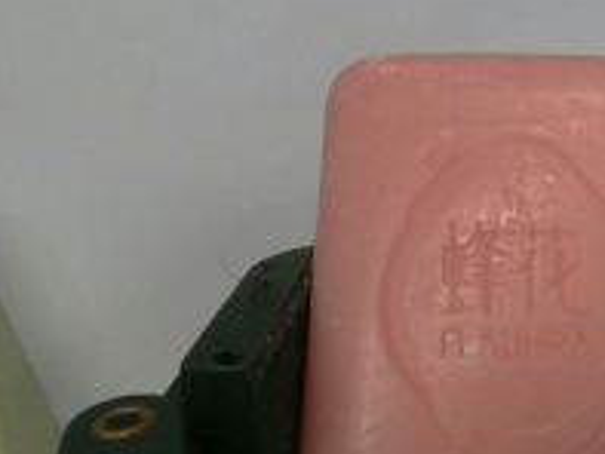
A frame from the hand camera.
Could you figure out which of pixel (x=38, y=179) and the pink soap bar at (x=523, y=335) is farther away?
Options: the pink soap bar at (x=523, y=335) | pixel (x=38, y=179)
pixel (x=38, y=179)

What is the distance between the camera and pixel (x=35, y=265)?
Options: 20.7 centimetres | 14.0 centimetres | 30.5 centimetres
20.7 centimetres

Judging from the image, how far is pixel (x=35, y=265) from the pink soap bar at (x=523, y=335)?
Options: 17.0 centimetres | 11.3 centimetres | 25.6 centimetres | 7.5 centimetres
17.0 centimetres

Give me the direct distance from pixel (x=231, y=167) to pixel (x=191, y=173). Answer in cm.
1.2 centimetres

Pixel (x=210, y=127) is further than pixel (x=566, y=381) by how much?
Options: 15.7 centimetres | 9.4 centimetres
15.7 centimetres

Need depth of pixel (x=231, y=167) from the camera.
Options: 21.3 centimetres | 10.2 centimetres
21.3 centimetres

